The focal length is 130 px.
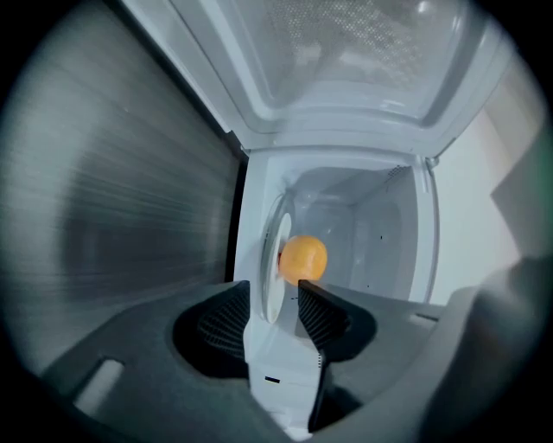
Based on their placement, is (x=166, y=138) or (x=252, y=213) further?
(x=252, y=213)

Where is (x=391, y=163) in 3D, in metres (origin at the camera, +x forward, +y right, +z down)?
(0.117, 0.135, -0.066)

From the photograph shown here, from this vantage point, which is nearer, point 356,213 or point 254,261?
point 254,261

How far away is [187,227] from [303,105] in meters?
0.150

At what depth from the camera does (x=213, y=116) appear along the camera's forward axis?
0.101 meters

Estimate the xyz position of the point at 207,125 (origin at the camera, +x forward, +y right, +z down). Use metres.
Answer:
(0.111, -0.073, -0.099)

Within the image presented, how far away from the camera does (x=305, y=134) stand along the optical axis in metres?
0.121

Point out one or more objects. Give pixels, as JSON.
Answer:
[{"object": "white plate", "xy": [275, 268]}, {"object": "orange", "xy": [304, 259]}]

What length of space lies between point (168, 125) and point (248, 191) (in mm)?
105

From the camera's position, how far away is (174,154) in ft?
0.280

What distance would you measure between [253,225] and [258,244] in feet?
0.074

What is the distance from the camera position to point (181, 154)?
0.091 metres

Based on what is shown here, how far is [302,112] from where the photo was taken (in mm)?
98

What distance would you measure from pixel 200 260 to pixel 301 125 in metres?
0.170

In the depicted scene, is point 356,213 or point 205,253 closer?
point 205,253

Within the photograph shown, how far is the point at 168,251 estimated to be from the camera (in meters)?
0.088

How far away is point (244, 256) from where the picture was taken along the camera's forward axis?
0.146 metres

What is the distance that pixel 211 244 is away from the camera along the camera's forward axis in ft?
0.440
